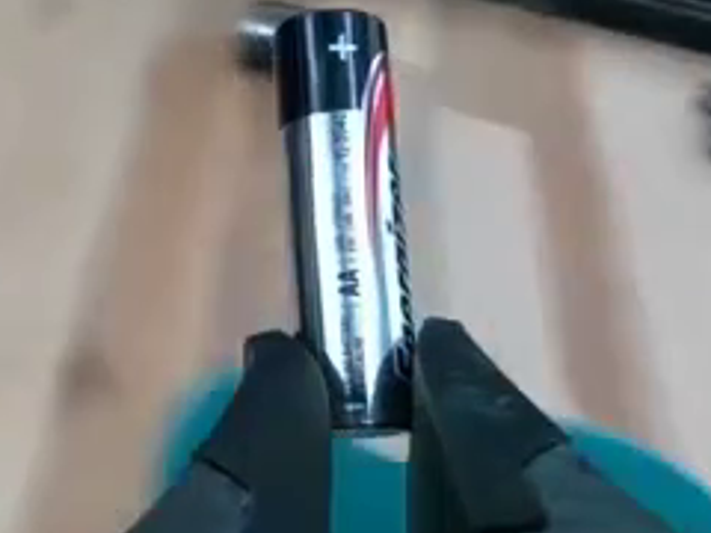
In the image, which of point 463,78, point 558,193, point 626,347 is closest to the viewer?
point 626,347

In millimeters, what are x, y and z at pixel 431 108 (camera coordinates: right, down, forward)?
(34, -74, 450)

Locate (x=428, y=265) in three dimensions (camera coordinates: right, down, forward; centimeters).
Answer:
(2.7, -0.1, 38.3)

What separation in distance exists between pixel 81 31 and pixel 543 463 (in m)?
0.38

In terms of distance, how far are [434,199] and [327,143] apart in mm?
298

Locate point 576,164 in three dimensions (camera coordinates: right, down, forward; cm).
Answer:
(9.8, -4.7, 45.3)

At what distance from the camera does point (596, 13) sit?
21.19 inches

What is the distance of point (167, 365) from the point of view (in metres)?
0.32

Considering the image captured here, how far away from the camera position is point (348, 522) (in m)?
0.09

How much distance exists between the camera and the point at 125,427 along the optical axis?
0.969ft

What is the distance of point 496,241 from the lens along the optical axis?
1.326ft

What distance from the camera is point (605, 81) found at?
508 mm

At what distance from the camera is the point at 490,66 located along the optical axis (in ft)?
1.60

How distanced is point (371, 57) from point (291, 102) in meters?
0.01

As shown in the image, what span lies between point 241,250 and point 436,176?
0.10 metres

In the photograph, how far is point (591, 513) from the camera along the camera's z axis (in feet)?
0.23

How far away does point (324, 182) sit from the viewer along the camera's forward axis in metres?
0.11

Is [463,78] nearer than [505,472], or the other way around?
[505,472]

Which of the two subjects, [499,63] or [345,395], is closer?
[345,395]

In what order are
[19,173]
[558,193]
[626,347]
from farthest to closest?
1. [558,193]
2. [626,347]
3. [19,173]

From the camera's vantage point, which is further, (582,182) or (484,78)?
(484,78)

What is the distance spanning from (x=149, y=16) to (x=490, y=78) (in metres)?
0.17

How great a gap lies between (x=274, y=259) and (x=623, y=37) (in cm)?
28.1
